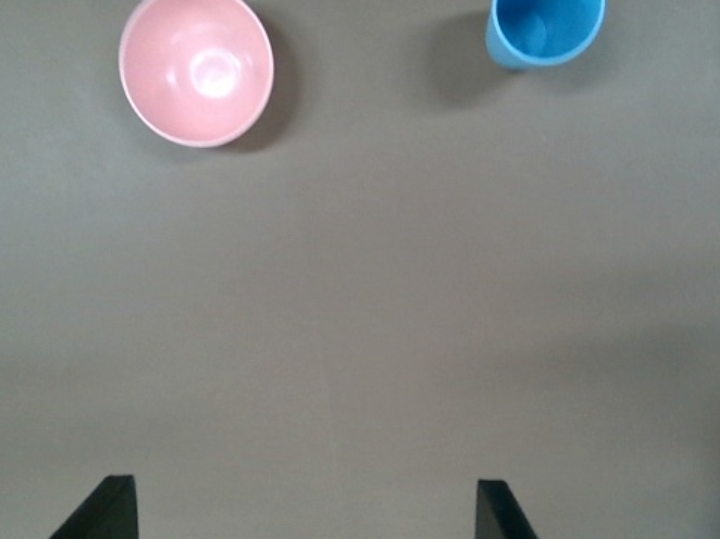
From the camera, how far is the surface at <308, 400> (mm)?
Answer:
~606 mm
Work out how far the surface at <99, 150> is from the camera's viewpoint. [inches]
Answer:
~22.6 in
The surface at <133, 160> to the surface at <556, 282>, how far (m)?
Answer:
~0.438 m
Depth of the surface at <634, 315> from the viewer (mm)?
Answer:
~579 mm
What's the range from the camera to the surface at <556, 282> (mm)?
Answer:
~577 mm
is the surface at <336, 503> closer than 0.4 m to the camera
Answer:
no
